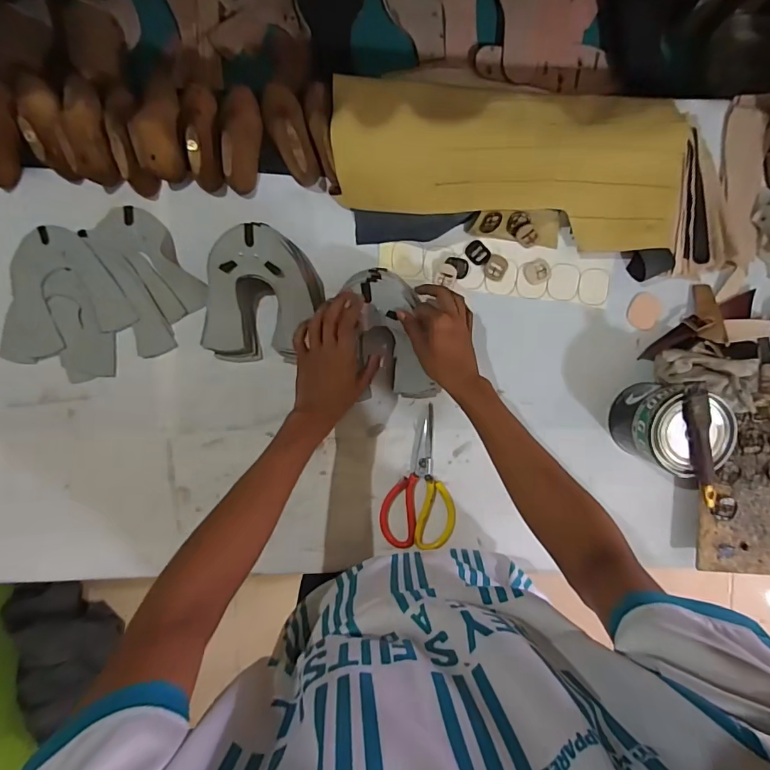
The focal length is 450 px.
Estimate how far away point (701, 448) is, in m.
0.54
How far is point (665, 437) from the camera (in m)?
0.56
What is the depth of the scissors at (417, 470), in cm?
66.3
